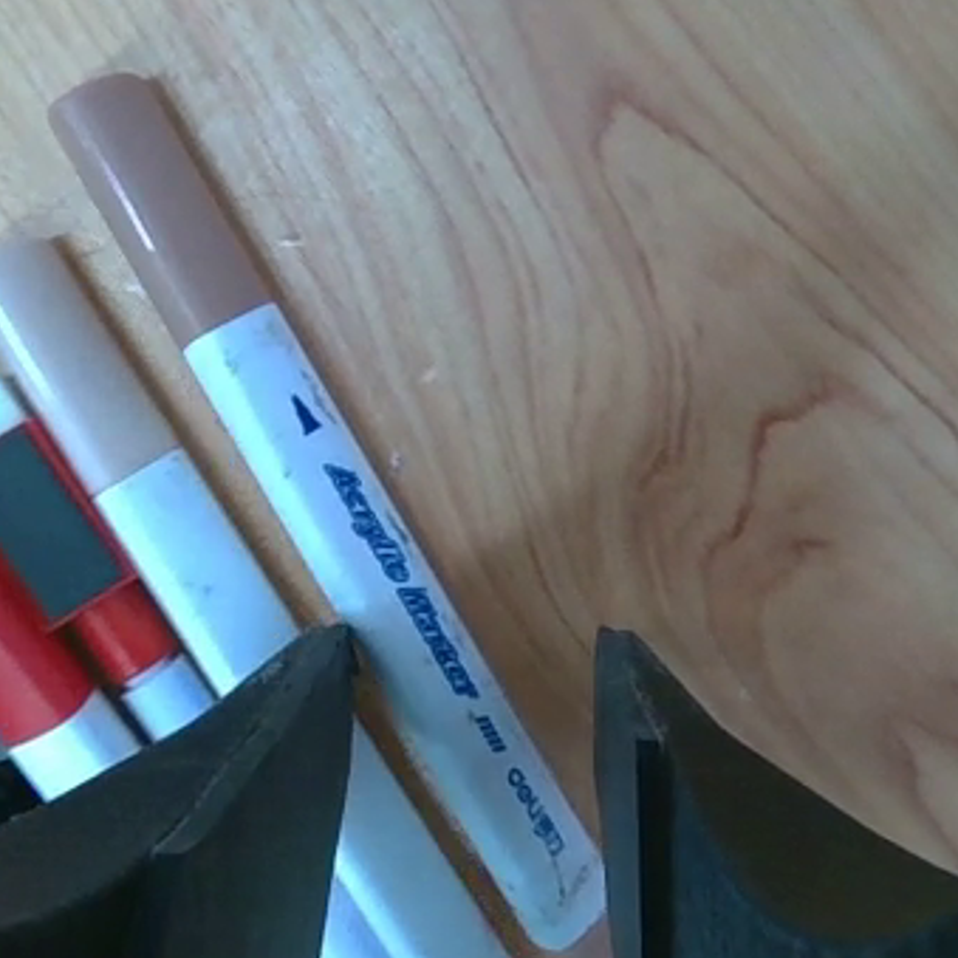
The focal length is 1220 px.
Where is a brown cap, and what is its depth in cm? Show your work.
Position in the image: (117, 128)
Opposite edges: (91, 82), (223, 322)
Apparent size = sqrt((223 - 91)^2 + (322 - 82)^2) = 274 px
Physical size: about 3.1 cm
Distance from the camera = focal length * physical size / apparent size = 1220 * 3.1 / 274 = 13.8 cm
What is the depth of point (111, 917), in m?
0.065
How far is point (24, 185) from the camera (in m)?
0.147
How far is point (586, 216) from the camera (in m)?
0.140
